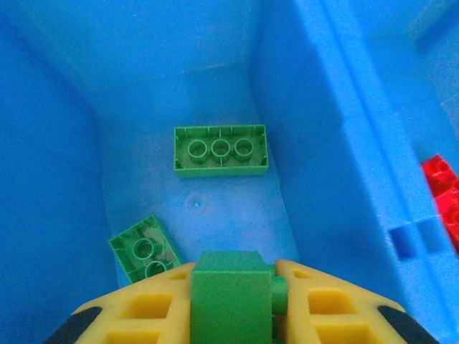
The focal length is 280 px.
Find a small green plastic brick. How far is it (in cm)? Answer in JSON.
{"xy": [224, 150], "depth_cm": 20.3}
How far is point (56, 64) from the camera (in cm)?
17.3
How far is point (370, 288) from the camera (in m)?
0.114
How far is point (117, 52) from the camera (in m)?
0.192
